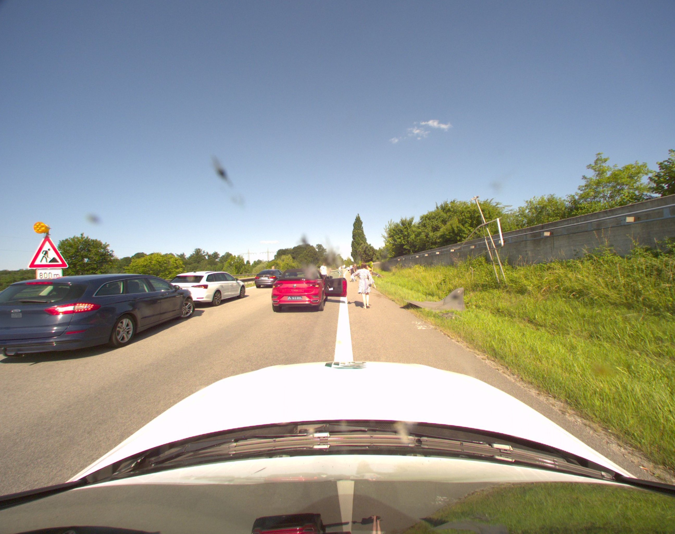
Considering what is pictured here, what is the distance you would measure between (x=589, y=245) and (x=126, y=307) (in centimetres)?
1216

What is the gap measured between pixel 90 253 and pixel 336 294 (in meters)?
37.4

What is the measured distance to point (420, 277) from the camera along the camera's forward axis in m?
17.6

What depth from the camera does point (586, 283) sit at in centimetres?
628

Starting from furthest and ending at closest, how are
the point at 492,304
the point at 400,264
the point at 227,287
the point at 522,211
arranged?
the point at 400,264 → the point at 522,211 → the point at 227,287 → the point at 492,304

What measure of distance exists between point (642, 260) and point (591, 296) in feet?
3.85

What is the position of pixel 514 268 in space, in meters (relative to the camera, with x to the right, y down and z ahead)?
(7.32, 0.12, 10.69)

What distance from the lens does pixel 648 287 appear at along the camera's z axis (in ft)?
16.6

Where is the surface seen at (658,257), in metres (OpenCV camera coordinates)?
(7.09, -0.17, 5.65)

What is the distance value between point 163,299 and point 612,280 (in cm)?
1080

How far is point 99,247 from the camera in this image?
32.1m

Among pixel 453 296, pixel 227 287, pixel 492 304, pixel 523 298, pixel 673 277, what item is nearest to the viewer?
pixel 673 277

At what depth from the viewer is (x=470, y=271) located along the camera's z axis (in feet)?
39.5

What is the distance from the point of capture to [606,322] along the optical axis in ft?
16.8

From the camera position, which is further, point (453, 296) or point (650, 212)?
point (453, 296)

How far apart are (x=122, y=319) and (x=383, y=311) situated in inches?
270

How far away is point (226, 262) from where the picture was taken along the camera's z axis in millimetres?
73328

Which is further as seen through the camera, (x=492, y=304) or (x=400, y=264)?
(x=400, y=264)

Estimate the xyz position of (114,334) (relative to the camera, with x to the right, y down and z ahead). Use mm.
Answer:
(-4360, 1315, 4846)

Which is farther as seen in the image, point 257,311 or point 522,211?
point 522,211

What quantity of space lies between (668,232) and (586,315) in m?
2.70

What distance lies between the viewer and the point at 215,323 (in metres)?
7.15

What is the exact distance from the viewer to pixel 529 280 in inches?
320
